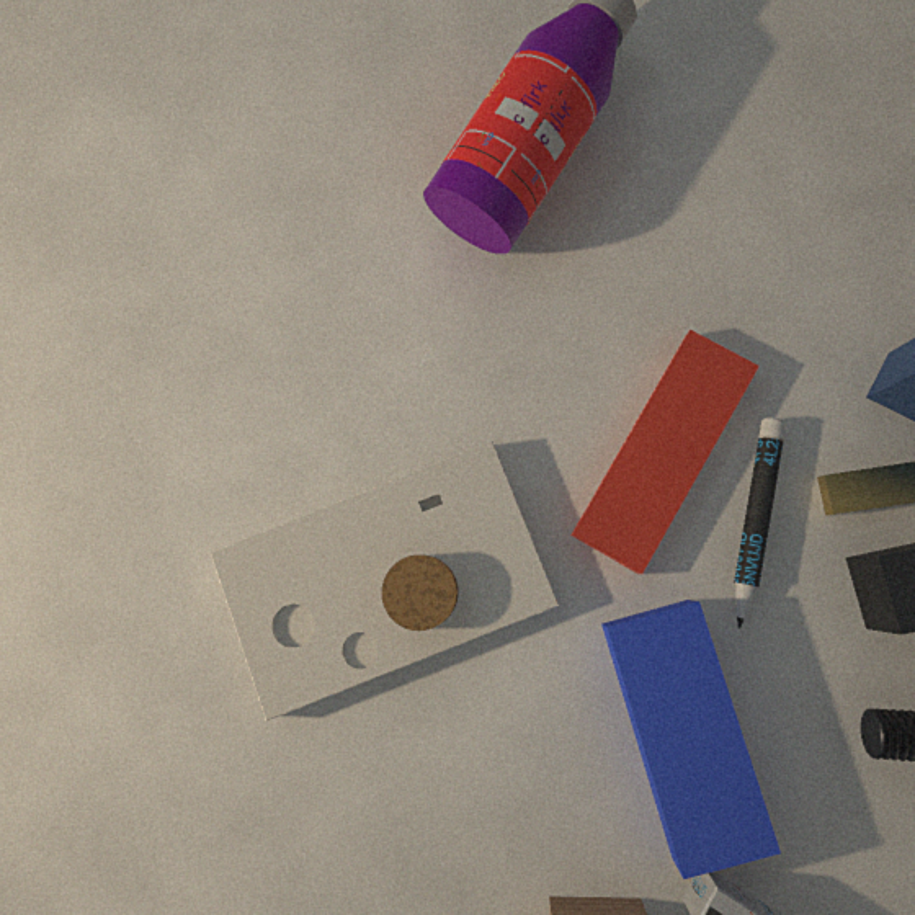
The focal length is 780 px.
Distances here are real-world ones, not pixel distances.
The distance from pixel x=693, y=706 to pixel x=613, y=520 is 0.08 m.
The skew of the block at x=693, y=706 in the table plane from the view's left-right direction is 74 deg.
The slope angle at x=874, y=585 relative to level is 90 deg.
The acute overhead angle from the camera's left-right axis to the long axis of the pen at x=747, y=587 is 78 deg.
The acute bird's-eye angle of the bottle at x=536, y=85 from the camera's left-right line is 58 deg.
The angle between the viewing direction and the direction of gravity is 9 deg.
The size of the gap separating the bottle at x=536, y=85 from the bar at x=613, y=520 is 0.09 m.
